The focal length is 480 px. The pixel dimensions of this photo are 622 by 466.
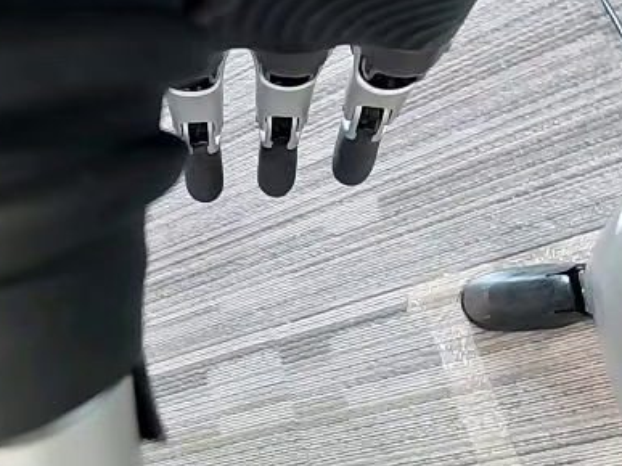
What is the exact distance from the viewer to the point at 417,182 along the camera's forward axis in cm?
58.3

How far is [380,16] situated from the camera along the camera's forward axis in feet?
0.25

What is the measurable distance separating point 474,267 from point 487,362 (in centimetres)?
10.0

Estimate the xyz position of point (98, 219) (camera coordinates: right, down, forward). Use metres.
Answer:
(-0.025, -0.001, 0.054)

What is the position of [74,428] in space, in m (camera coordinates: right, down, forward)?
(-0.030, 0.025, 0.059)

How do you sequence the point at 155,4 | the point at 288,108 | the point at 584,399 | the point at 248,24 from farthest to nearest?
the point at 584,399
the point at 288,108
the point at 248,24
the point at 155,4

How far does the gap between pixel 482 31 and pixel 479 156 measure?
0.477 feet

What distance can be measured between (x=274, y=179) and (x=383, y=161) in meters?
0.43

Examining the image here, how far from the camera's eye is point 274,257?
627 mm

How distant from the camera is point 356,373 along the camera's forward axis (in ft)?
1.92

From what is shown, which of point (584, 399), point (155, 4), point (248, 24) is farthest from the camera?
point (584, 399)

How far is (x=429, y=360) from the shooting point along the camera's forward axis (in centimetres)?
56.5

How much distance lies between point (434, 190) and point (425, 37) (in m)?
0.50

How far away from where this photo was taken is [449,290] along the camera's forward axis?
565 millimetres

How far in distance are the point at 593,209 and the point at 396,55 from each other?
0.51 metres

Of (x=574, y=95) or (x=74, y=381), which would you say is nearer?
(x=74, y=381)

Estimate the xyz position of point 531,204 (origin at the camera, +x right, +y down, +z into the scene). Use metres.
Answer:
(0.229, -0.030, 0.550)

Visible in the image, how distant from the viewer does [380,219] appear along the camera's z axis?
59.2cm

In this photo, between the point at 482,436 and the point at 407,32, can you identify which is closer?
the point at 407,32

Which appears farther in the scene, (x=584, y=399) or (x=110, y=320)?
(x=584, y=399)

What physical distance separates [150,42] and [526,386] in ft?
1.87

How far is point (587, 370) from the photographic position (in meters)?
0.53

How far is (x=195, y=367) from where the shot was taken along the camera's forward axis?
0.65 m
